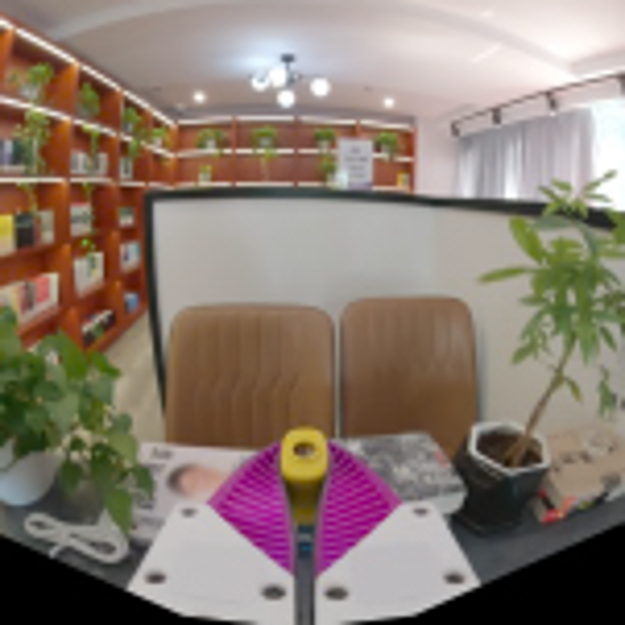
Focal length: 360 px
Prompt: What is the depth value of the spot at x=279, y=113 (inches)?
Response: approximately 162.7 in

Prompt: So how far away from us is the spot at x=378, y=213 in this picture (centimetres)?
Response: approximately 135.8 cm

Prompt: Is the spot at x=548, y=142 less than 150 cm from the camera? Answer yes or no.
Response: no

